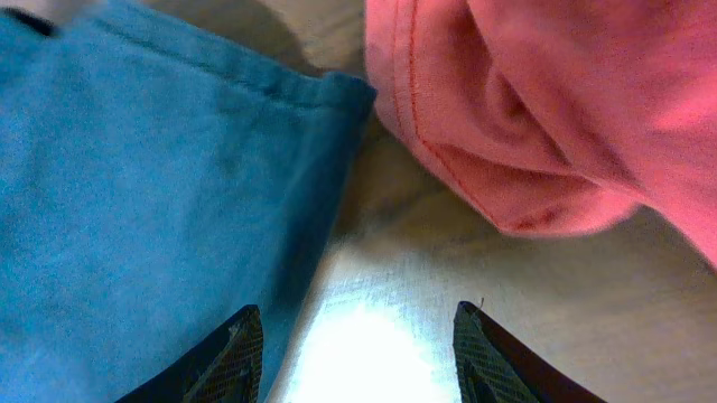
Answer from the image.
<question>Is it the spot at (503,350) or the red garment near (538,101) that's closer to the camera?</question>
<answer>The spot at (503,350).</answer>
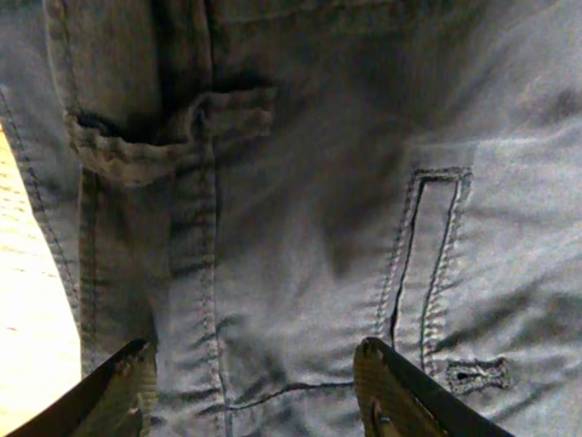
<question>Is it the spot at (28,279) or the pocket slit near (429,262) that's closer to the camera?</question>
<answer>The spot at (28,279).</answer>
